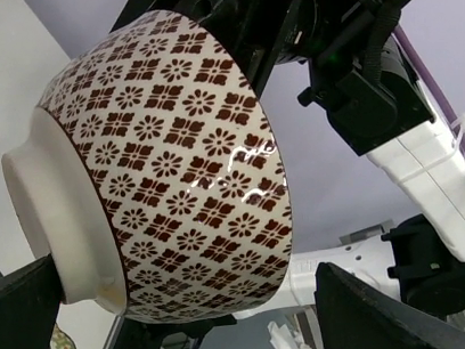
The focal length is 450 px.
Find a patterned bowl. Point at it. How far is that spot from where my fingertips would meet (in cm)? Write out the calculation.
Where the fingertips would meet: pixel (188, 269), depth ≈ 14.9 cm
Patterned bowl: pixel (145, 178), depth ≈ 11.0 cm
Forward = object depth − fingertip depth = 11.0 − 14.9 = -3.9 cm
Right of the fingertips ≈ -0.9 cm
Down from the fingertips ≈ -2.7 cm
Distance = √(forward² + right² + down²) = √((-3.9)² + (-0.9)² + (-2.7)²) = 4.8 cm
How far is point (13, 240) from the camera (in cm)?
48.8
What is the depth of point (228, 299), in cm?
13.1
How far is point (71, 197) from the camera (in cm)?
12.0
